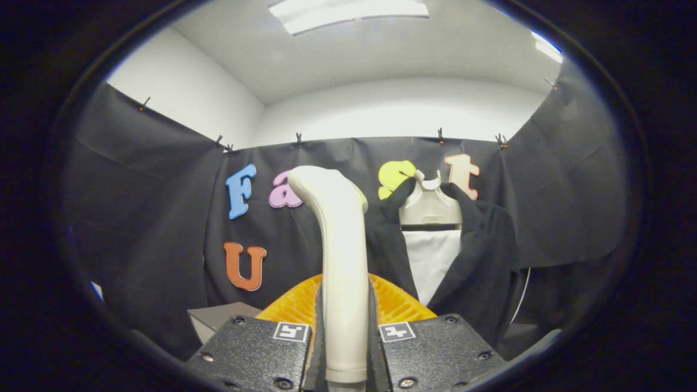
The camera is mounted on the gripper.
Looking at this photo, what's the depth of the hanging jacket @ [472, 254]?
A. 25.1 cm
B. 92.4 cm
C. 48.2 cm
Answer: A. 25.1 cm
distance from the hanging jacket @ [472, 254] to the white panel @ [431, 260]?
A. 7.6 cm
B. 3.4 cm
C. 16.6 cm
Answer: A. 7.6 cm
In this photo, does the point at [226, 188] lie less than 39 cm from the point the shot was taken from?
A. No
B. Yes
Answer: A. No
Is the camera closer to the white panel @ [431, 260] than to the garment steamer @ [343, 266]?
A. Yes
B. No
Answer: B. No
